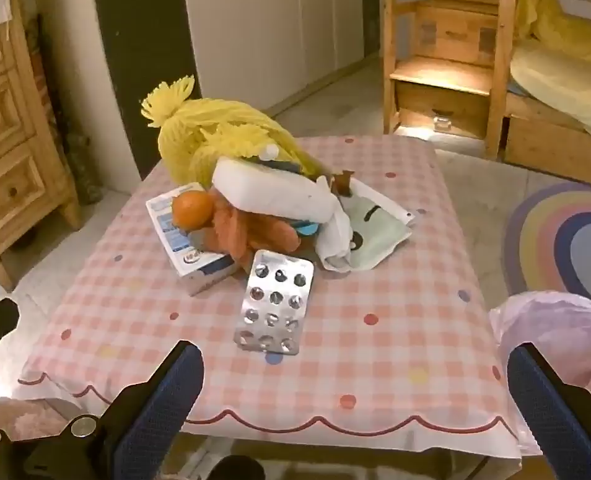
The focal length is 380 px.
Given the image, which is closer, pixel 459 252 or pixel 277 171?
pixel 277 171

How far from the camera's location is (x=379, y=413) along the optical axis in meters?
0.256

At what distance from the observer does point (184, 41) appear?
1267 mm

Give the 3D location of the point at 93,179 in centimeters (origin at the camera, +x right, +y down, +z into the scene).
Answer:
(-89.0, -25.7, 149.2)

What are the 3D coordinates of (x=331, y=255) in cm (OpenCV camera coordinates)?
(3.3, 1.4, 35.6)

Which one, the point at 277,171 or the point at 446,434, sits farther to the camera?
the point at 277,171

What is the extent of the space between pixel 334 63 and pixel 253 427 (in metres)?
2.310

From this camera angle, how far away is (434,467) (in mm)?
565

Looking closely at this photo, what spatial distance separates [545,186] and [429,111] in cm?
60.9

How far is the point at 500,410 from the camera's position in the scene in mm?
245

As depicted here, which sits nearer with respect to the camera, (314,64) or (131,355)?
(131,355)

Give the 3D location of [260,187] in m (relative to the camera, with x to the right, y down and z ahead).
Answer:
(-0.029, -0.042, 0.308)

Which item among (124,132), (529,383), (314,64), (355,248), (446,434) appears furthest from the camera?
(314,64)

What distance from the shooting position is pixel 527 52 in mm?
1169

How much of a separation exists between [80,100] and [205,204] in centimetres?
126.7

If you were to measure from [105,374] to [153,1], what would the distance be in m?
1.259

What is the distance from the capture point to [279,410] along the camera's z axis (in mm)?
270

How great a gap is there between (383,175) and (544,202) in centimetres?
92.7

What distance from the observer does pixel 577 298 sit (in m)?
0.467

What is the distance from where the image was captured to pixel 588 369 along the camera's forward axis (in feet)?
1.492

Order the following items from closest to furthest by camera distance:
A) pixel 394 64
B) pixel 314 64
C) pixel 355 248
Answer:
pixel 355 248 < pixel 394 64 < pixel 314 64

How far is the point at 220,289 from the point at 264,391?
0.129 m

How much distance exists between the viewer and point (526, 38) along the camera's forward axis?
4.978 ft
